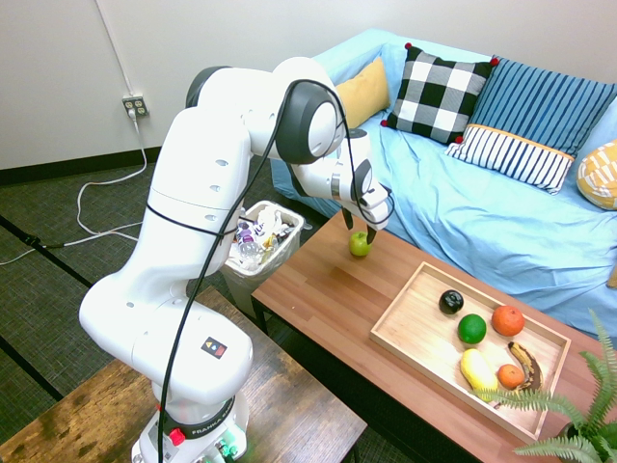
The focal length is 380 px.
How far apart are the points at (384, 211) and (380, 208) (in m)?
0.016
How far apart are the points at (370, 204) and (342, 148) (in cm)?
15.9
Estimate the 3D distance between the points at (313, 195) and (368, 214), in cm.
17.8
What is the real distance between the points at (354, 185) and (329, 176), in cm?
6.1
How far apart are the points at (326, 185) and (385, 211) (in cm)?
19.7
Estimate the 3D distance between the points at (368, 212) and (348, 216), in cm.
13.2
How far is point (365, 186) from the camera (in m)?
0.872
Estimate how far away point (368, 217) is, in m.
1.000
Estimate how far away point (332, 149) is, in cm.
66.8
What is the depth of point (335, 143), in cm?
65.6
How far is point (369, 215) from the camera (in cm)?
99.1
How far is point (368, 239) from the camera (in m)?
1.080
